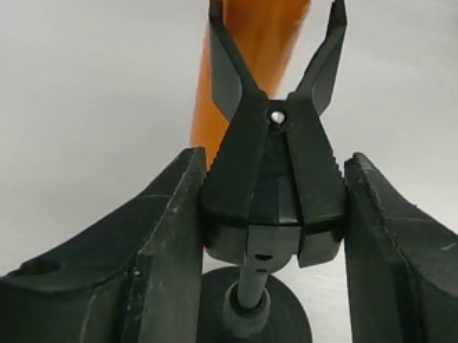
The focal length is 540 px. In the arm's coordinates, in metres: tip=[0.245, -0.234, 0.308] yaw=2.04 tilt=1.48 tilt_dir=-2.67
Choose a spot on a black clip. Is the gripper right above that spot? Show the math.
Black clip: pixel (275, 167)
Where the gripper would land: (274, 167)
Gap right in the picture: about -0.001 m
Gap up in the picture: about -0.008 m
Picture right, in the arm's axes = (cos(yaw), sin(yaw)) = (cos(2.04), sin(2.04)) = (-0.452, 0.892)
Picture up, in the arm's axes = (-sin(yaw), cos(yaw)) = (-0.892, -0.452)
Move = gap right * picture right + gap up * picture up = -0.001 * (-0.452, 0.892) + (-0.008) * (-0.892, -0.452) = (0.008, 0.003) m
Target = tip + move = (0.245, -0.234) + (0.008, 0.003) = (0.253, -0.231) m
Distance to move = sqrt(0.008^2 + 0.003^2) = 0.009 m
Lined up (within 0.02 m)? 0.009 < 0.02, so yes
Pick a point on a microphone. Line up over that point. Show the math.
Microphone: pixel (264, 0)
Where the gripper would land: (274, 167)
Gap right in the picture: about -0.004 m
Gap up in the picture: about 0.045 m
Picture right, in the arm's axes = (cos(yaw), sin(yaw)) = (cos(2.04), sin(2.04)) = (-0.452, 0.892)
Picture up, in the arm's axes = (-sin(yaw), cos(yaw)) = (-0.892, -0.452)
Move = gap right * picture right + gap up * picture up = -0.004 * (-0.452, 0.892) + 0.045 * (-0.892, -0.452) = (-0.038, -0.024) m
Target = tip + move = (0.245, -0.234) + (-0.038, -0.024) = (0.207, -0.258) m
Distance to move = sqrt((-0.038)^2 + (-0.024)^2) = 0.045 m
Lined up before the move (within 0.02 m)? 0.045 >= 0.02, so no
